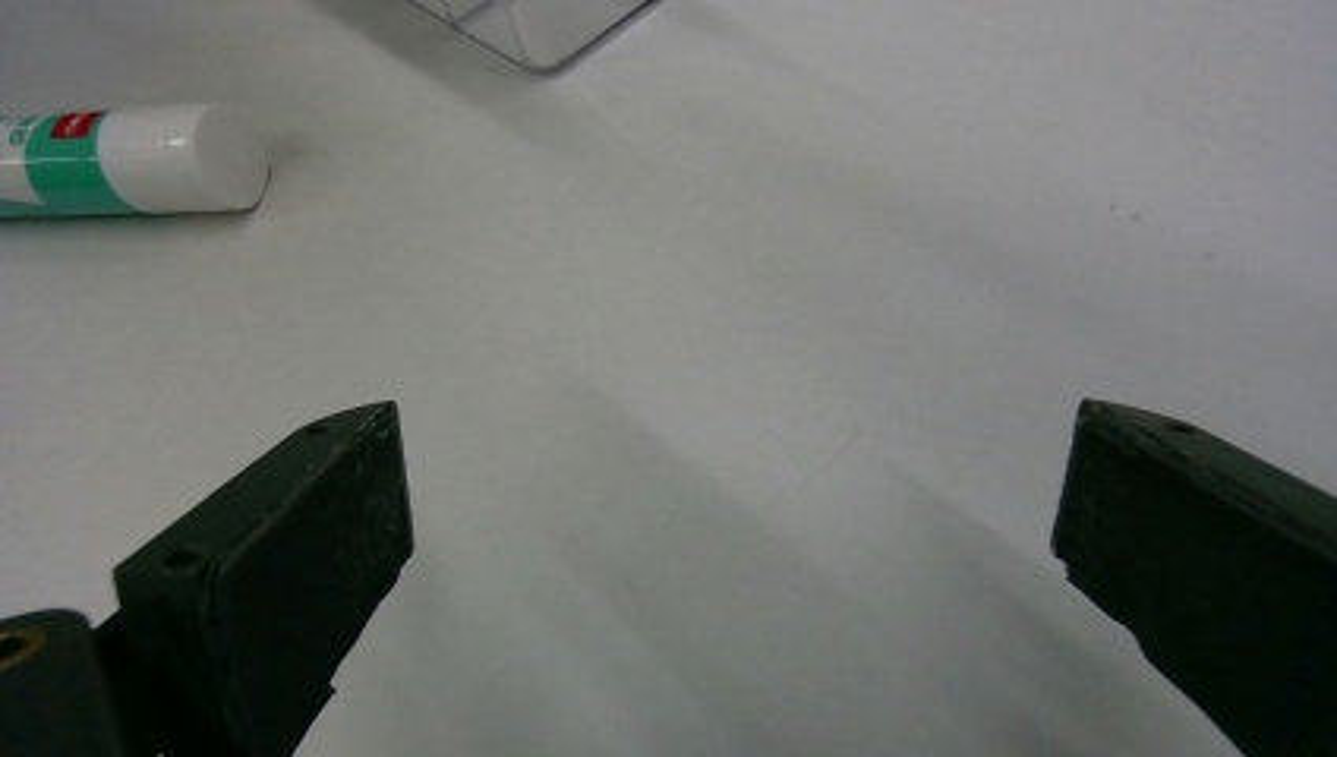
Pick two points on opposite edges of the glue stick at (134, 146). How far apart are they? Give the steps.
True span ~ 2.5 cm
Edge pixels: (133, 109), (136, 213)
Span in the image = sqrt((136 - 133)**2 + (213 - 109)**2) = 104 px
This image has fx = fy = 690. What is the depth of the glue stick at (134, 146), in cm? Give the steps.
Depth = focal length * true span / span in the image = 690 * 2.5 / 104 = 16.6 cm
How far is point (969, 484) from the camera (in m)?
0.12
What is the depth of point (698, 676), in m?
0.11
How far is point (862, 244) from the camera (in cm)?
15.2
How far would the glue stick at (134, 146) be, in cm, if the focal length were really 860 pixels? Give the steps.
Depth = focal length * true span / span in the image = 860 * 2.5 / 104 = 20.7 cm
